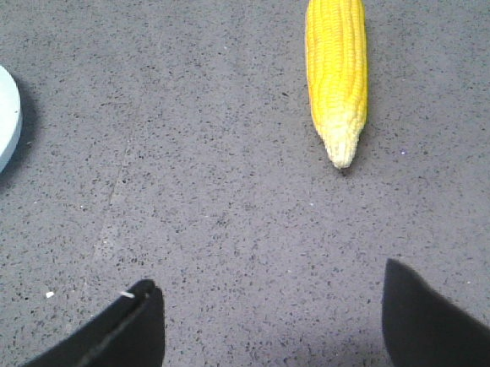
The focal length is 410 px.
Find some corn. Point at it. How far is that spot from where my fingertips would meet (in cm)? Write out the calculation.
Where the fingertips would meet: pixel (278, 306), depth ~ 11.7 cm
Corn: pixel (336, 61), depth ~ 32.0 cm
Ahead = object depth - fingertip depth = 32.0 - 11.7 = 20.3 cm
Right of the fingertips ~ 5.0 cm
Down from the fingertips ~ -13.3 cm
Distance = sqrt(ahead**2 + right**2 + down**2) = sqrt(20.3**2 + 5.0**2 + (-13.3)**2) = 24.8 cm
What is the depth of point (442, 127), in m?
0.343
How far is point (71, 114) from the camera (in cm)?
35.1
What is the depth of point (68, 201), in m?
0.308
